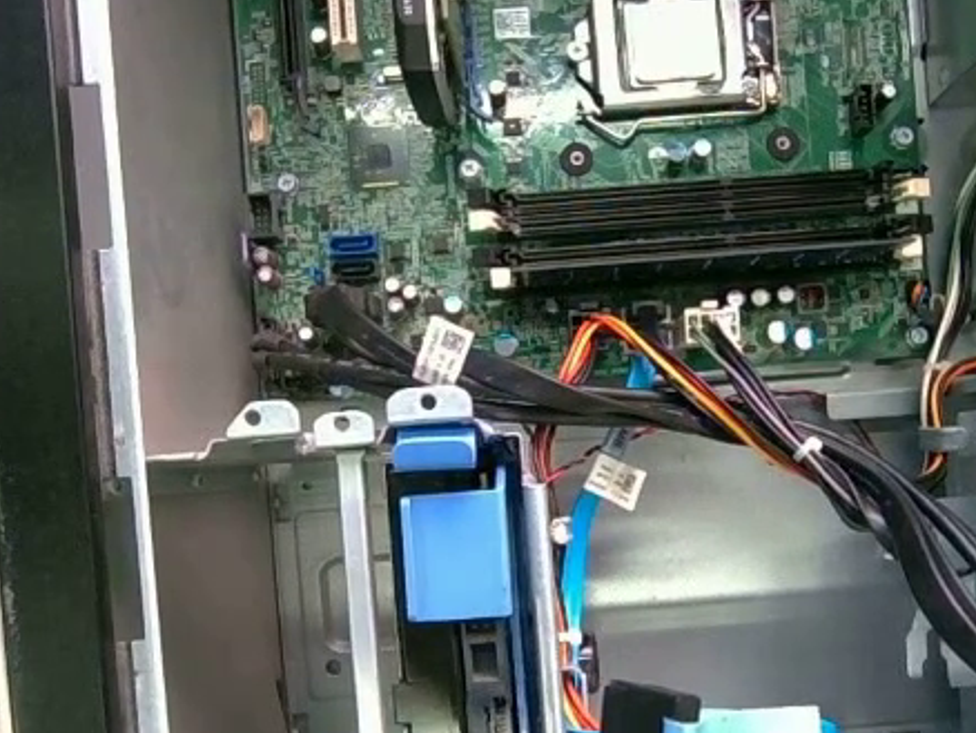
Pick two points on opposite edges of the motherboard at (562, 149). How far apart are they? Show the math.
Real size ≈ 24.7 cm
Opposite edges: (246, 149), (919, 149)
Size in pixels = 919 - 246 = 673 px
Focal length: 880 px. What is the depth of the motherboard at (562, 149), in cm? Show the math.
Depth = focal length * real size / size in pixels = 880 * 24.7 / 673 = 32.3 cm
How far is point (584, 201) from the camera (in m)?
0.312
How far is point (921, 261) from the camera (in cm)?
32.2
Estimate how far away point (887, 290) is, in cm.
32.4
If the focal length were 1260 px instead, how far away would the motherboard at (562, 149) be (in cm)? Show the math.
Depth = focal length * real size / size in pixels = 1260 * 24.7 / 673 = 46.2 cm
